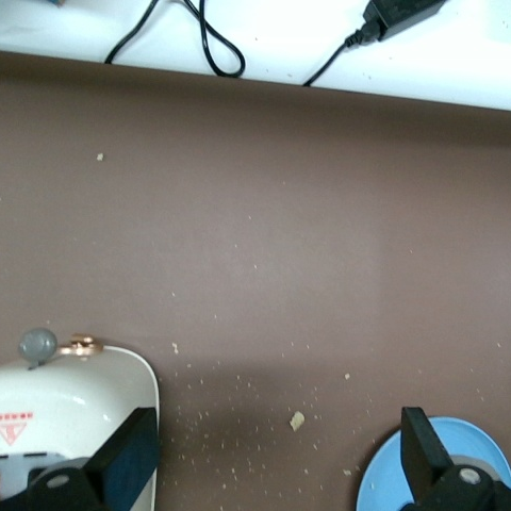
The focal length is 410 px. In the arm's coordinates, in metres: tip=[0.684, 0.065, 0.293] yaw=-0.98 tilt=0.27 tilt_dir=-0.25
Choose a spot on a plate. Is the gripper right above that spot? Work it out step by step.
Plate: pixel (384, 490)
Going straight down, the gripper lands at: (243, 342)
Offset right in the image ≈ 0.158 m
Offset up in the image ≈ -0.172 m
Image right, in the arm's axes = (cos(yaw), sin(yaw)) = (cos(-0.98), sin(-0.98)) = (0.557, -0.830)
Image up, in the arm's axes = (-sin(yaw), cos(yaw)) = (0.830, 0.557)
Move = offset right · image right + offset up · image up = 0.158 · (0.557, -0.830) + (-0.172) · (0.830, 0.557) = (-0.055, -0.227) m
New position = tip + move = (0.684, 0.065) + (-0.055, -0.227) = (0.629, -0.162) m
Length of the move = √((-0.055)² + (-0.227)²) = 0.234 m
Lined up (within 0.02 m)? 0.234 ≥ 0.02, so no
